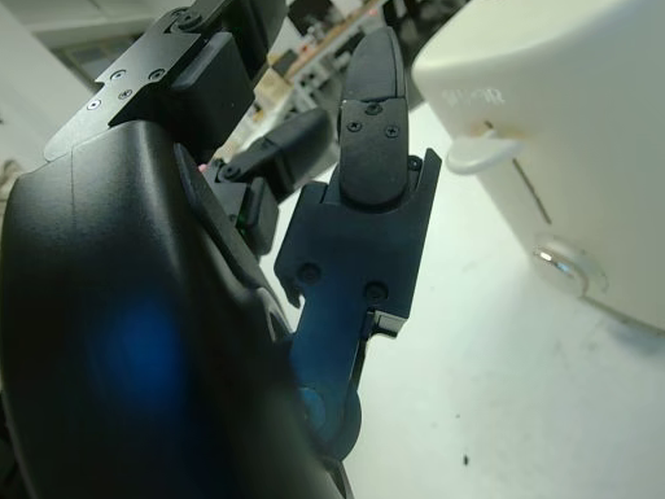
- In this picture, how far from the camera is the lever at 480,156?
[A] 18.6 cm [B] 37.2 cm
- [A]
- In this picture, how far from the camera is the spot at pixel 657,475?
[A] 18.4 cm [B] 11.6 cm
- [A]
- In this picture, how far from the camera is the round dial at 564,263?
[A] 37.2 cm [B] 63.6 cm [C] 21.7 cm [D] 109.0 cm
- [C]
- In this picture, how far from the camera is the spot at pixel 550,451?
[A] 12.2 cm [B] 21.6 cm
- [B]
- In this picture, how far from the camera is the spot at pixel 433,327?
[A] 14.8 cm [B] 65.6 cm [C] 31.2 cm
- [C]
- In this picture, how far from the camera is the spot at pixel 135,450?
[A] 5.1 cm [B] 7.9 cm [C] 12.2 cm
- [A]
